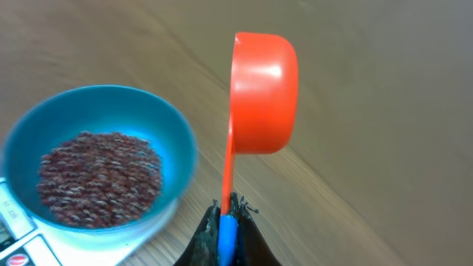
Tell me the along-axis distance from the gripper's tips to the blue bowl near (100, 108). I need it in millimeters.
202mm
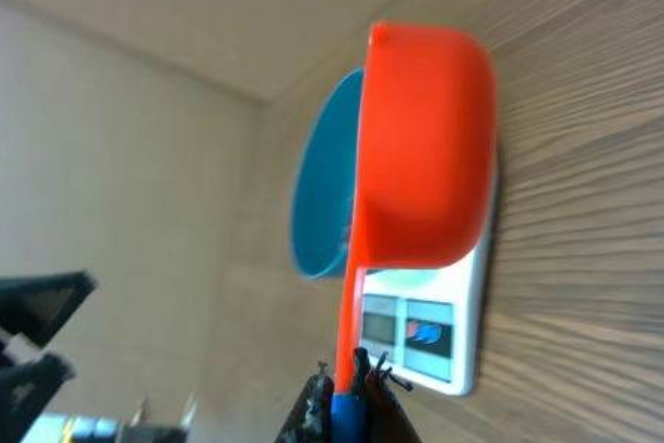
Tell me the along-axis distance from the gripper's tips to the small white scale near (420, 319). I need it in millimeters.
236mm
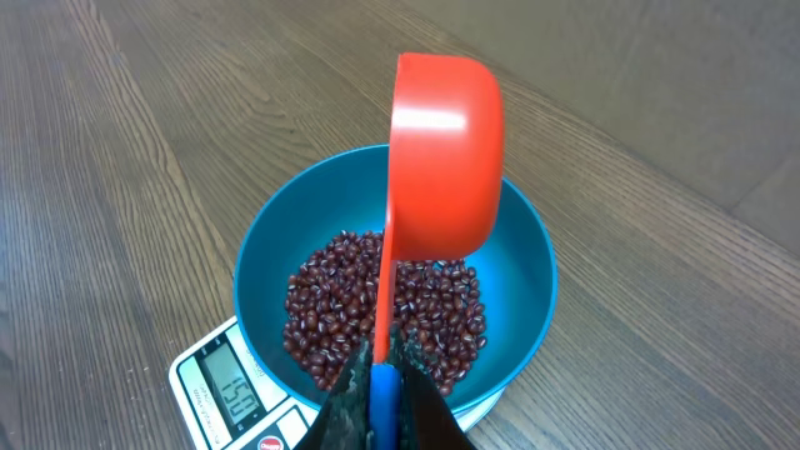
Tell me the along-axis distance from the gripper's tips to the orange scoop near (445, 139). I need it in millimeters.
27mm
